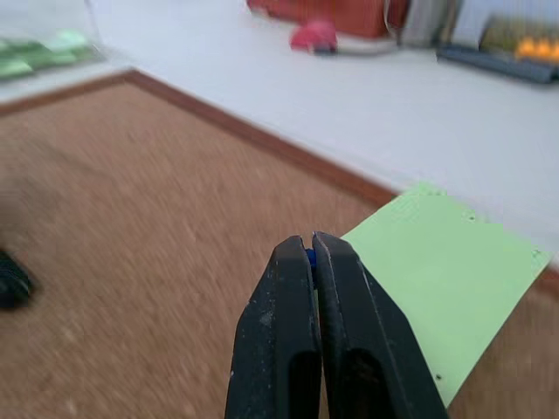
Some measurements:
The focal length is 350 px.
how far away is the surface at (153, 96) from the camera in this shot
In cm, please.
Its depth is about 28.5cm.
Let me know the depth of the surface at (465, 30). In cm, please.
Looks like 44.0cm.
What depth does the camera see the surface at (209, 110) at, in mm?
The depth is 269mm.
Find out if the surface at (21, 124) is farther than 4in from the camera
Yes.
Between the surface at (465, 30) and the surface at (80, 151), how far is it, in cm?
Just about 47.6cm.
